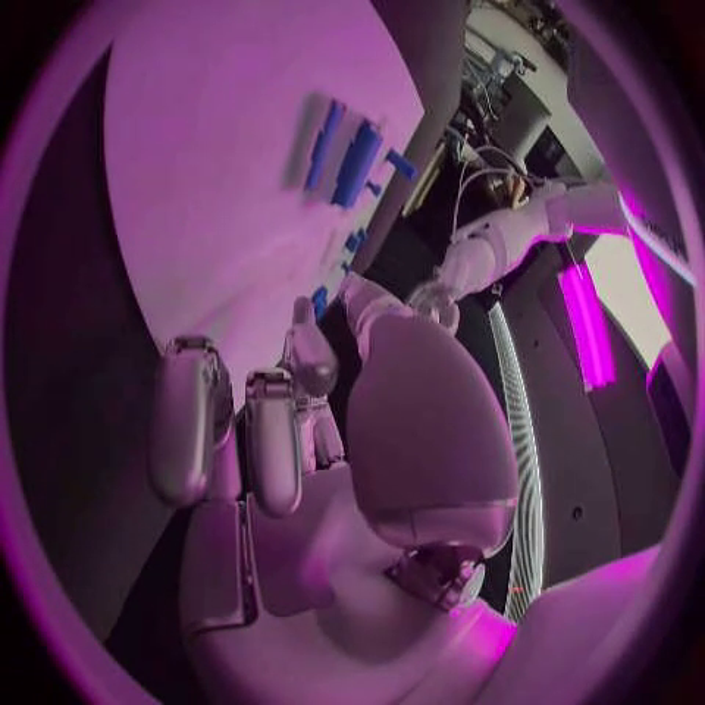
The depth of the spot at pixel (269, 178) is 3.9in.
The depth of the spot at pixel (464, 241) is 12.4in.
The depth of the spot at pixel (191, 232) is 2.9in.
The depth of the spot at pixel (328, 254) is 10.6in.
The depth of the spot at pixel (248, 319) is 6.9in.
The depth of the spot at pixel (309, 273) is 9.9in.
